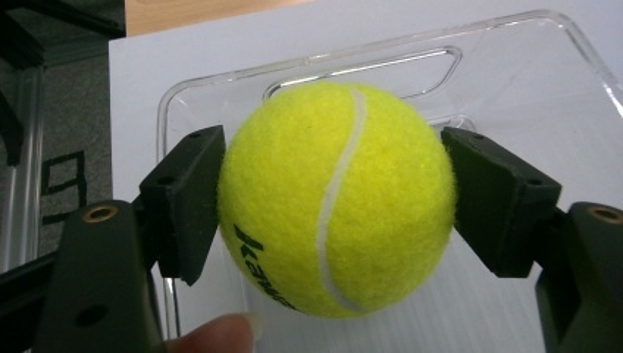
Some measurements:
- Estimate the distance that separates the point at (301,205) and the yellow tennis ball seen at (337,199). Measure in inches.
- In the real scene, the point at (301,205) and the yellow tennis ball seen at (337,199) are separated by 0.3 in, point to point.
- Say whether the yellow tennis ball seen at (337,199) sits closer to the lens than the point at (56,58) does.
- yes
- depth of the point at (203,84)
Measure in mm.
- The point at (203,84) has a depth from the camera of 117 mm.
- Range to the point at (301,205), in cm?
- In camera coordinates, the point at (301,205) has a depth of 7.4 cm.
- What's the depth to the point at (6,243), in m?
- Seen from the camera, the point at (6,243) lies at a depth of 0.854 m.
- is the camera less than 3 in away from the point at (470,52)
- no
